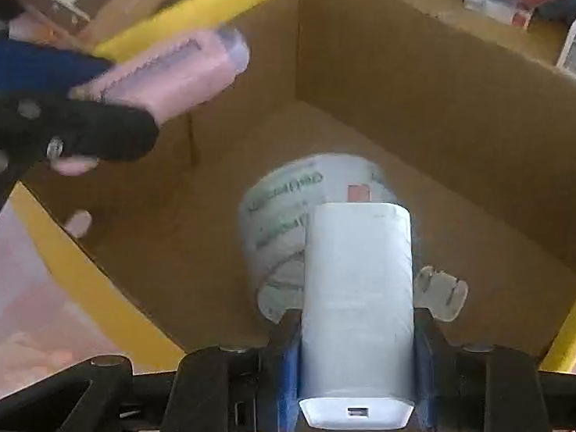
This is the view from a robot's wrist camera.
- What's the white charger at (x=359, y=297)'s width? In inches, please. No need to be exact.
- 1 inch wide.
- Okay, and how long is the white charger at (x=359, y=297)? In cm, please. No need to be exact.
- About 5 centimeters.
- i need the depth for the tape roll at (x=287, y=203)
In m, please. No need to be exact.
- It's roughly 0.25 meters from the lens.
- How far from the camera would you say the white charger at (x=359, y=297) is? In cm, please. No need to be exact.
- Around 12 centimeters.
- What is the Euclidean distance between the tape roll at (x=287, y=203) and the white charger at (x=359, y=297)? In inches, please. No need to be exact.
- Looks like 5 inches.
